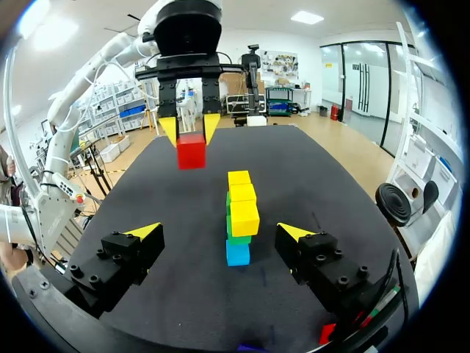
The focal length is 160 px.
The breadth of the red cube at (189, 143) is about 3.0 centimetres.
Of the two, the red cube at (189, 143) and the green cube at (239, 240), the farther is the green cube.
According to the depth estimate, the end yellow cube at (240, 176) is 22.1 centimetres from the camera.
